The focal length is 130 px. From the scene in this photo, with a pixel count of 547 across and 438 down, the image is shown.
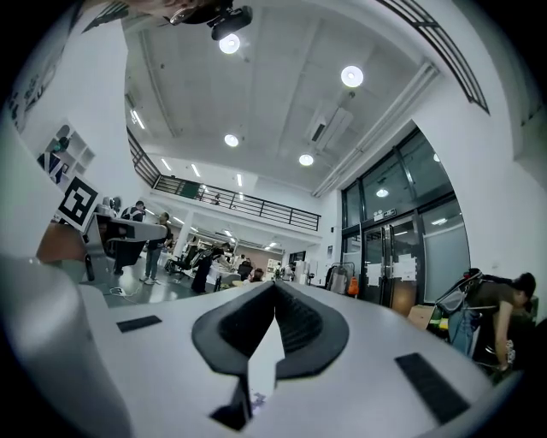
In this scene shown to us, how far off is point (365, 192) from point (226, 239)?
5824 mm

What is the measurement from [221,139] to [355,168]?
202.77 inches

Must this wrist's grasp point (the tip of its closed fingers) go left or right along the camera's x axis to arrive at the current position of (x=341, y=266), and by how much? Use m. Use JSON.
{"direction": "right", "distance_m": 2.011}

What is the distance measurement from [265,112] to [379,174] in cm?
407.9

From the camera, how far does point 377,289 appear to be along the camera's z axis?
8.002 feet

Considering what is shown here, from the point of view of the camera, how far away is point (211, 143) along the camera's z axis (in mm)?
4658

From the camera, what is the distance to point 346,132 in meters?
3.407

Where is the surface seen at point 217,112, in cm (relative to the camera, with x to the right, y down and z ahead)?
(-206.0, -369.3, 357.5)

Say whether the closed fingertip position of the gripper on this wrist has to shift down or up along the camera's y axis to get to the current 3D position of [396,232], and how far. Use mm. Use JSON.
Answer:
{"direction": "down", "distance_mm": 307}

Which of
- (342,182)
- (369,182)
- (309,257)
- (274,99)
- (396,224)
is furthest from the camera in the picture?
(309,257)

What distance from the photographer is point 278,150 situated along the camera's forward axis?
15.469 ft

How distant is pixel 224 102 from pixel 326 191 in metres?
5.257

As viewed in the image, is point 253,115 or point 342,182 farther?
point 342,182

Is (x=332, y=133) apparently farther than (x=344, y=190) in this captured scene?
No

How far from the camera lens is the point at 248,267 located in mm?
4239

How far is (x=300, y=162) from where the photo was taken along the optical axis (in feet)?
15.381

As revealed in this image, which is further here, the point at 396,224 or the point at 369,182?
the point at 369,182

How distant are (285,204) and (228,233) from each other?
2.897m

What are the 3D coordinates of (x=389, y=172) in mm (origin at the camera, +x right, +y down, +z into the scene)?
(3211, -1273, 2851)

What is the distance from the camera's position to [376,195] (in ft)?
10.613

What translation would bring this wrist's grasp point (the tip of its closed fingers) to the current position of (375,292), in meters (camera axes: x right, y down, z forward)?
(2.466, 1.819, 2.335)

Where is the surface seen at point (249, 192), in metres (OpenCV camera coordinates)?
(-1.184, -1.074, 5.564)

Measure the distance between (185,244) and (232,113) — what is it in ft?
16.433

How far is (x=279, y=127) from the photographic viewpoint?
3.888m

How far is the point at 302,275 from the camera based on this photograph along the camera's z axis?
4828 mm

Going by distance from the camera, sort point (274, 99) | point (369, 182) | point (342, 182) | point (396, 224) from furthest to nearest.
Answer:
point (342, 182)
point (369, 182)
point (274, 99)
point (396, 224)

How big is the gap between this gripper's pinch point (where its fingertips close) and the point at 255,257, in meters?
6.432
